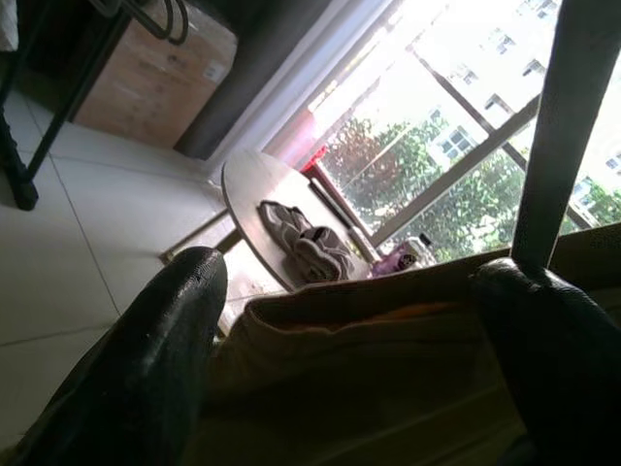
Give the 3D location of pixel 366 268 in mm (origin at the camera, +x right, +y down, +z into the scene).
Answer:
(149, 97, 1092)

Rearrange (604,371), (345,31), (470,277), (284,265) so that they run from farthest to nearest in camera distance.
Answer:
(345,31) → (284,265) → (470,277) → (604,371)

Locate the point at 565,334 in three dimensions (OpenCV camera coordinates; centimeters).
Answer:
(4.6, 1.8, 7.0)

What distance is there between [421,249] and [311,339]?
95.1cm

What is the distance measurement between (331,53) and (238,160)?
76.3 centimetres

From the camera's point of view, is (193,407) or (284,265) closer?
(193,407)

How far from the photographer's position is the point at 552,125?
7.8 centimetres

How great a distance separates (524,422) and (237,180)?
81.8cm

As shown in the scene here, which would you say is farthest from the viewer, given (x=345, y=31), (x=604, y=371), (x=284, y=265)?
(x=345, y=31)

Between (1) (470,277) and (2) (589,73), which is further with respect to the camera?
(1) (470,277)

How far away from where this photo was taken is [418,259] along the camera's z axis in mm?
1008

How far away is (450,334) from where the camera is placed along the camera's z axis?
98mm

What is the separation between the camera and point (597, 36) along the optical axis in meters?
0.069

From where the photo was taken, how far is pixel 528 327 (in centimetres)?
7.7

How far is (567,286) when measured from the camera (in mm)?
79

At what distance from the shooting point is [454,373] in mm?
101

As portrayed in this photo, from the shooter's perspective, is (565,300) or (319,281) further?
(319,281)

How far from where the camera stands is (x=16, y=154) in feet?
3.211

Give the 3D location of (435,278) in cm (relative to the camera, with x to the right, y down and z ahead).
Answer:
(3.2, 1.2, 10.1)

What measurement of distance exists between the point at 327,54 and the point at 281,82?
19.6cm

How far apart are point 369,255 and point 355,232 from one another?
8.3 cm

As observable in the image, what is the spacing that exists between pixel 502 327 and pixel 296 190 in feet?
3.224

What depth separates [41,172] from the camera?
1051 millimetres
